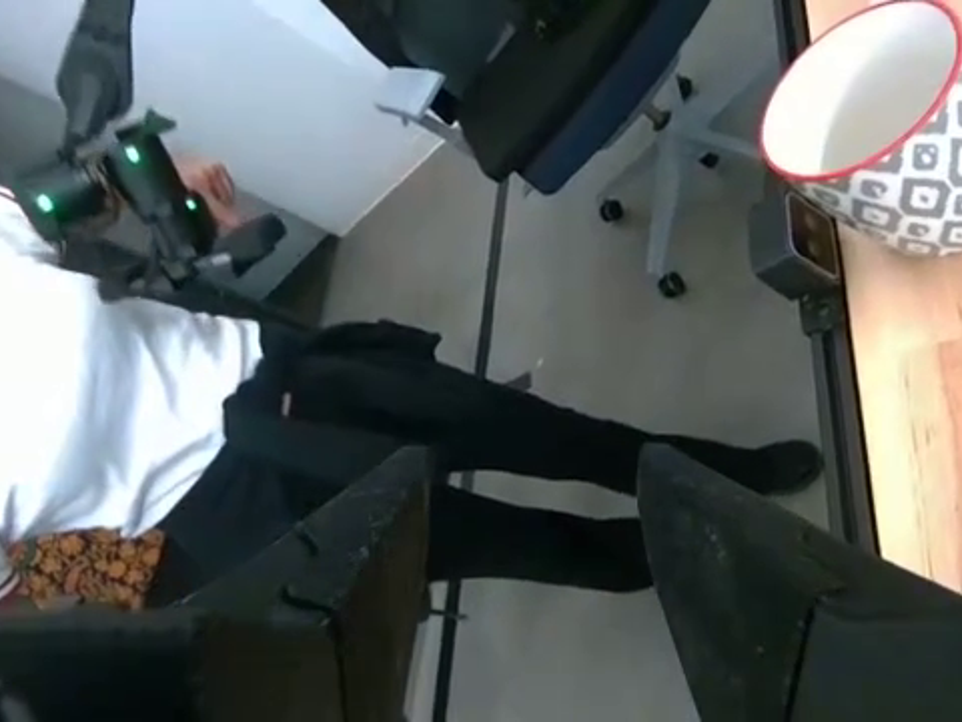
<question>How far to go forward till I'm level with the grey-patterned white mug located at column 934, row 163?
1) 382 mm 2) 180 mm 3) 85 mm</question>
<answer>2</answer>
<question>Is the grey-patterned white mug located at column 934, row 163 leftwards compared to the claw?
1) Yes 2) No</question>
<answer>2</answer>
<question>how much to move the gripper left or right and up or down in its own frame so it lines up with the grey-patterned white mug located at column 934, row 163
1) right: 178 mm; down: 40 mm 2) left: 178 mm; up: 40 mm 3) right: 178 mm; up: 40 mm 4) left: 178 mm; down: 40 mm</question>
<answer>3</answer>
